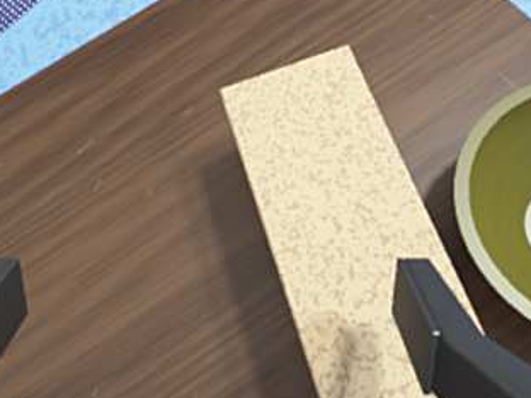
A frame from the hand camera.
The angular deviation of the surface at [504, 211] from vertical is 48 degrees.
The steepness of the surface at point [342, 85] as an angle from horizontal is 0 degrees.
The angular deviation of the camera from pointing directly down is 22 degrees.
